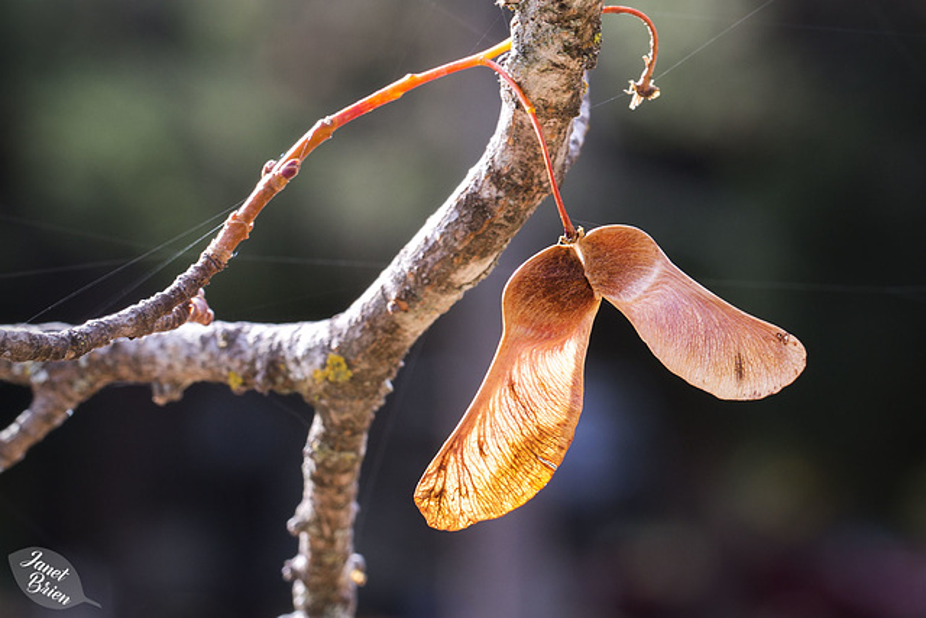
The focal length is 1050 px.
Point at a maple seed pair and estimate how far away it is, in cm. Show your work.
Pixel: (557, 353)
Endpoints: (415, 489), (711, 293)
Size in pixels = √((711 − 415)² + (489 − 293)²) = 355 px
True size ≈ 4.0 cm
Depth = focal length × true size / size in pixels = 1050 × 4.0 / 355 = 11.8 cm
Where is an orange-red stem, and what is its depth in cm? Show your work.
Pixel: (394, 93)
Endpoints: (207, 249), (654, 49)
Size in pixels = √((654 − 207)² + (249 − 49)²) = 490 px
True size ≈ 5.6 cm
Depth = focal length × true size / size in pixels = 1050 × 5.6 / 490 = 12.0 cm
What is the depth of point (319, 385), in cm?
17.3
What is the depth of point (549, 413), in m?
0.116
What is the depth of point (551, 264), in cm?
11.9
